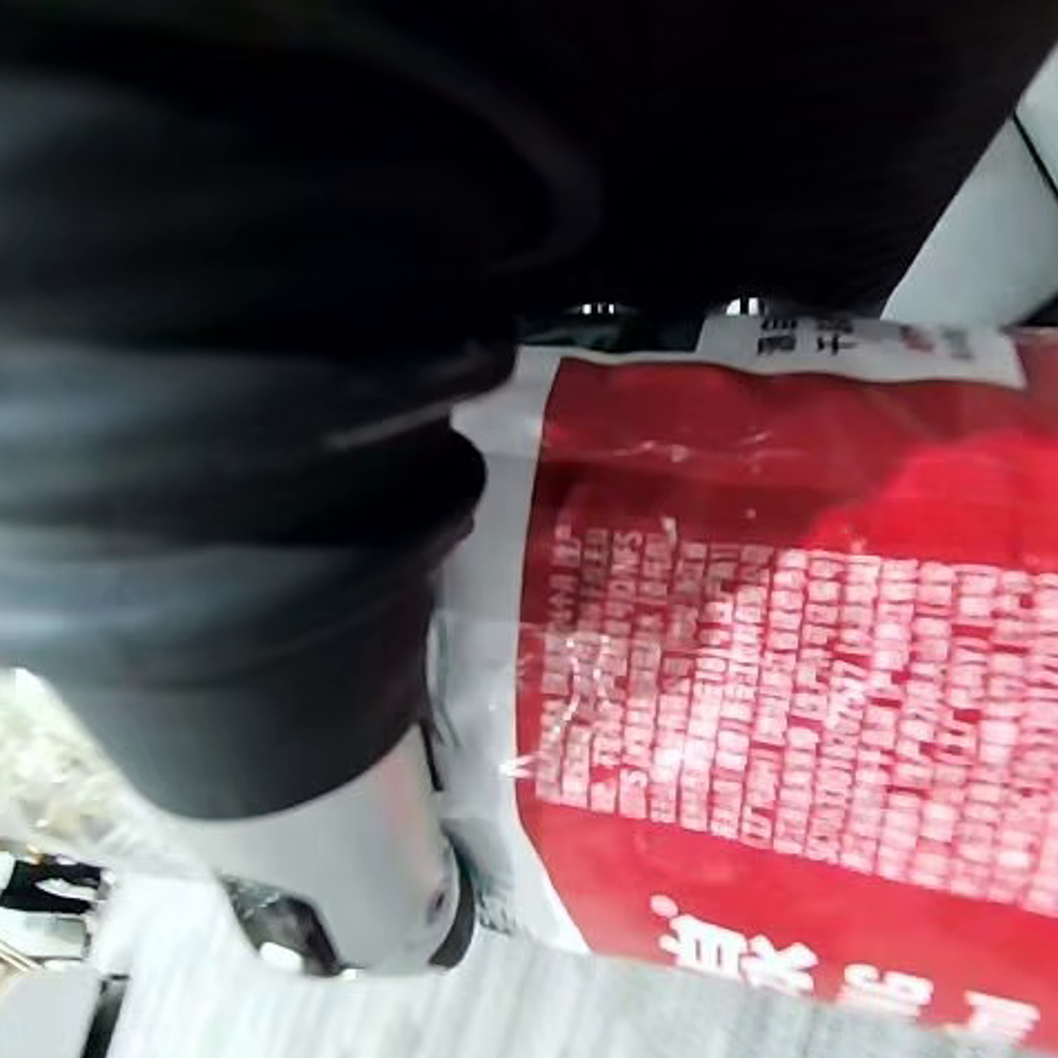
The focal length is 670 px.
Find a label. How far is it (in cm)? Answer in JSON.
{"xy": [901, 714], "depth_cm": 7.0}
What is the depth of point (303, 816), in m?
0.07
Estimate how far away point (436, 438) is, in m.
0.06
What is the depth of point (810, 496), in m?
0.07
